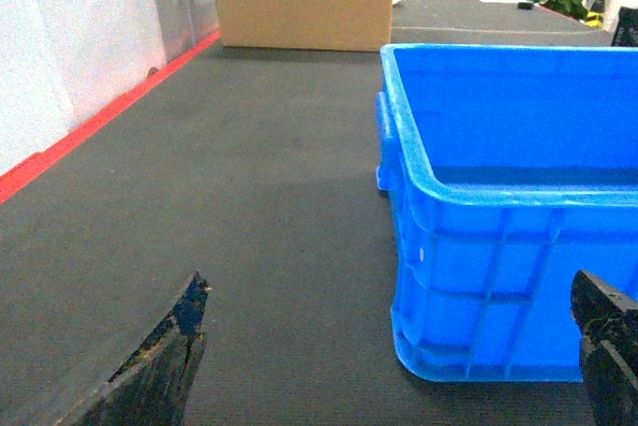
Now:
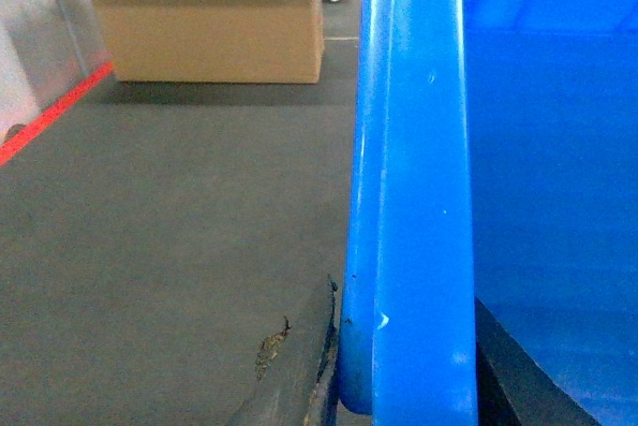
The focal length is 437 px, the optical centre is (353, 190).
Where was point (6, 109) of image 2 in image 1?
[146, 56]
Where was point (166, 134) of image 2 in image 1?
[274, 75]
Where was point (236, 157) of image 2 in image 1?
[333, 89]
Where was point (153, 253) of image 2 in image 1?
[287, 133]
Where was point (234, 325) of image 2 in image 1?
[359, 166]
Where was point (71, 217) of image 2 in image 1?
[217, 114]
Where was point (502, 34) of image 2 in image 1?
out of view
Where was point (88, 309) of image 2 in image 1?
[249, 156]
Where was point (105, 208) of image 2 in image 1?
[241, 111]
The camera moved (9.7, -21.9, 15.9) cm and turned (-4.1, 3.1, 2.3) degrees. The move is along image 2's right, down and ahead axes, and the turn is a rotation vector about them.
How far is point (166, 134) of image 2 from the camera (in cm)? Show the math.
In image 1: (274, 75)
Lens distortion: small
Without the rotation = (274, 75) rotated by (4.1, -3.1, -2.3) degrees = (242, 43)
Shift in y = 43 - 134 = -91 px
Pixels from centre = 43 - 190 = -147 px
Depth = (focal length * move down - pixels from centre * move ahead) / shift = (437 * (-21.9) - (-147) * 15.9) / (-91) = (-9570.3 - (-2337.3)) / (-91) = -7233 / (-91) = 79.5 cm
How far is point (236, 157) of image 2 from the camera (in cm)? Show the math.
In image 1: (333, 89)
Lens distortion: small
Without the rotation = (333, 89) rotated by (4.1, -3.1, -2.3) degrees = (304, 56)
Shift in y = 56 - 157 = -101 px
Pixels from centre = 56 - 190 = -134 px
Depth = (focal length * move down - pixels from centre * move ahead) / shift = (437 * (-21.9) - (-134) * 15.9) / (-101) = (-9570.3 - (-2130.6)) / (-101) = -7439.7 / (-101) = 73.7 cm
